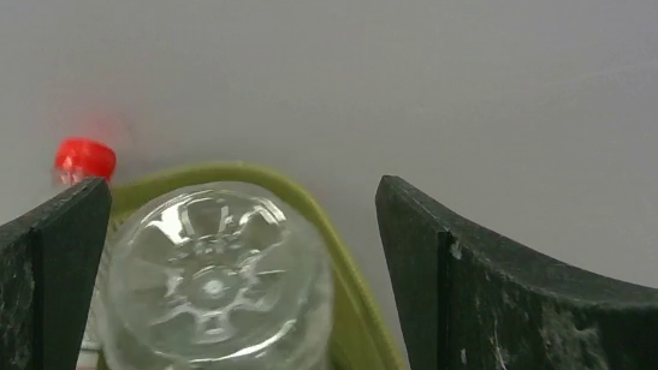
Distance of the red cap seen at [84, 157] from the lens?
28.0 cm
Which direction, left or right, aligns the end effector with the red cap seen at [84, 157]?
left
